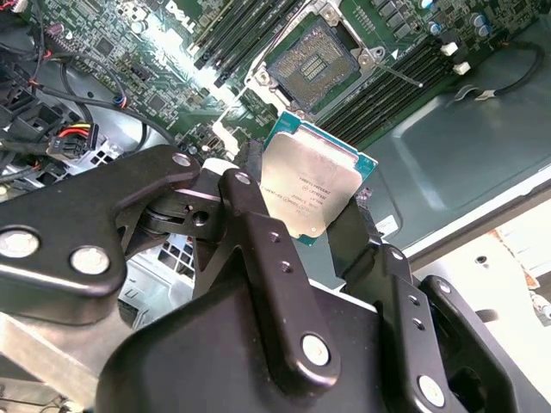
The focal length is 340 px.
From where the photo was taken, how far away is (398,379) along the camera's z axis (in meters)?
0.067

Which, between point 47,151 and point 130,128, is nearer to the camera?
point 47,151

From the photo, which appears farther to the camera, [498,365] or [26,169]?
[26,169]

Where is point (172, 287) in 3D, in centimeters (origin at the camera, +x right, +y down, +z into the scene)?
(-9.8, 8.0, 32.7)

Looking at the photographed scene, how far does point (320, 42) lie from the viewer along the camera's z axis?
0.887 ft

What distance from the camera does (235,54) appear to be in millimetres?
278

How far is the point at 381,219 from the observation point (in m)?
0.248

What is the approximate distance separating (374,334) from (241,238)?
40 mm

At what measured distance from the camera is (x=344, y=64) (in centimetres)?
28.0

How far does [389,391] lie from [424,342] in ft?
0.055

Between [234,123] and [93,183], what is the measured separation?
247mm

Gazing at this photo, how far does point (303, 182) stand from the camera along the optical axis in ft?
0.473

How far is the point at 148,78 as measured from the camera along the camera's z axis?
0.962 feet

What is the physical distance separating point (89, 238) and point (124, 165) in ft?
0.099

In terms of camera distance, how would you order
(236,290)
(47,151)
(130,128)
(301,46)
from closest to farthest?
(236,290) < (47,151) < (301,46) < (130,128)

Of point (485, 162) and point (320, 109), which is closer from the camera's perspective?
point (485, 162)

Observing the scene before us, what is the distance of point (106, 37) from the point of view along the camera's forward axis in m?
0.274

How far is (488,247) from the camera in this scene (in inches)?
15.31

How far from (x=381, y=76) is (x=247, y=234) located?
25.1 centimetres

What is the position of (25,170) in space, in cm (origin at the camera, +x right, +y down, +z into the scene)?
(-18.9, -2.6, 25.6)

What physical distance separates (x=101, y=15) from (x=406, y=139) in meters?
0.269

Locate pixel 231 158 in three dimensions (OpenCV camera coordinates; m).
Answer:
(-0.043, -0.045, 0.336)

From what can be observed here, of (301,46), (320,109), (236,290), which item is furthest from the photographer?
(320,109)
